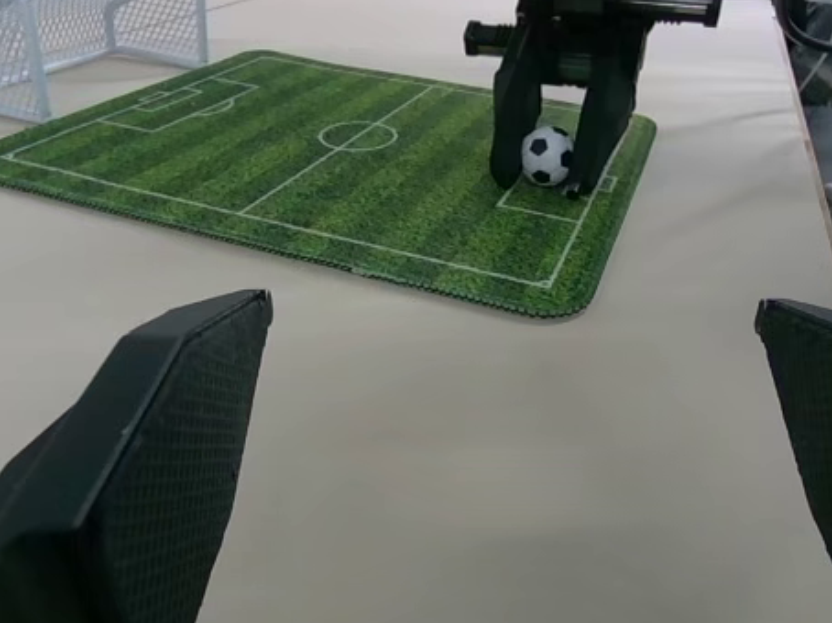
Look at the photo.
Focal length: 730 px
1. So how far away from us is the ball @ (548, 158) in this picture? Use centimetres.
26.3
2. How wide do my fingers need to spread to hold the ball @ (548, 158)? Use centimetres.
1.8
